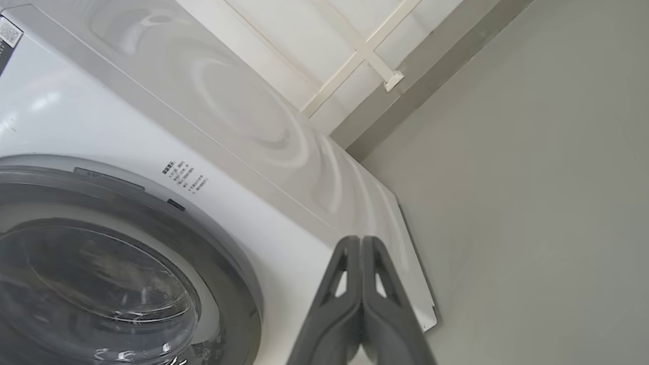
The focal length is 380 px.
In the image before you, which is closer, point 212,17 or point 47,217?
point 47,217

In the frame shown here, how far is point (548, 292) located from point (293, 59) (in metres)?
0.905

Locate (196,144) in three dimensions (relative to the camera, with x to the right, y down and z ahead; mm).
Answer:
(-142, -42, 432)

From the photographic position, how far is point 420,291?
0.602 m

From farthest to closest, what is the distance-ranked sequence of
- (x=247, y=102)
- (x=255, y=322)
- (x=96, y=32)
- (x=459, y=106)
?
(x=459, y=106) > (x=247, y=102) > (x=255, y=322) > (x=96, y=32)

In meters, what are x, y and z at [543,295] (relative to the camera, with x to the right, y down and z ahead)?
(0.301, 0.156, 0.498)

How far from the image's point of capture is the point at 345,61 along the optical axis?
3.717 ft

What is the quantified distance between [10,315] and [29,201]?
0.838ft

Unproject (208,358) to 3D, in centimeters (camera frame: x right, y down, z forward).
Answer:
(-16.8, 25.7, 55.8)

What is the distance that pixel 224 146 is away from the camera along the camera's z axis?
47.1 cm

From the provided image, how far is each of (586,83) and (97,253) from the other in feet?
2.788

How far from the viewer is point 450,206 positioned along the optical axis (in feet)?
2.495

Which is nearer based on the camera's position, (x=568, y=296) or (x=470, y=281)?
(x=568, y=296)

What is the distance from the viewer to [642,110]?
543 mm

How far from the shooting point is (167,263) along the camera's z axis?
0.471 metres

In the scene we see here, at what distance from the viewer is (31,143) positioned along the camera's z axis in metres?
0.412

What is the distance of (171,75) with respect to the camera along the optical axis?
489 millimetres

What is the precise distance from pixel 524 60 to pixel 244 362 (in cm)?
87.6

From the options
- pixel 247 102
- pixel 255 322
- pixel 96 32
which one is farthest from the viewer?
pixel 247 102

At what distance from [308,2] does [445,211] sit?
69.3cm

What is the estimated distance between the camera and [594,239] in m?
0.488

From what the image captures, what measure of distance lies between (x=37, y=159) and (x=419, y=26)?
3.592ft

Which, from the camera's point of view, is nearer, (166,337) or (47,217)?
(47,217)
